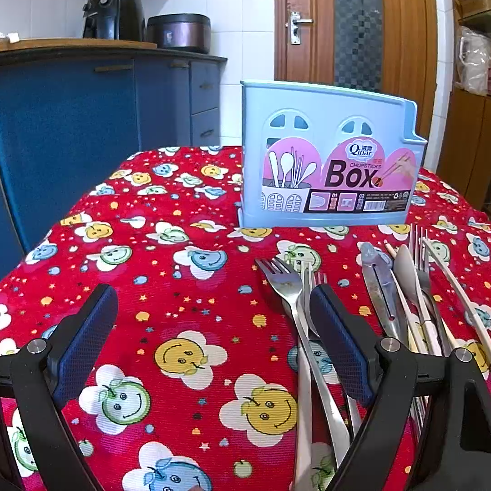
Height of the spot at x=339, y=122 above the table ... 4.1 inches
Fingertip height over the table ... 1.8 inches
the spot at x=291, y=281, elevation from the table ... 0.6 inches
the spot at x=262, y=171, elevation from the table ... 2.2 inches
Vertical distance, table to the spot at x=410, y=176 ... 2.3 inches
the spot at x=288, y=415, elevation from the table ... 0.0 inches
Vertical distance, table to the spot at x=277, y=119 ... 4.0 inches
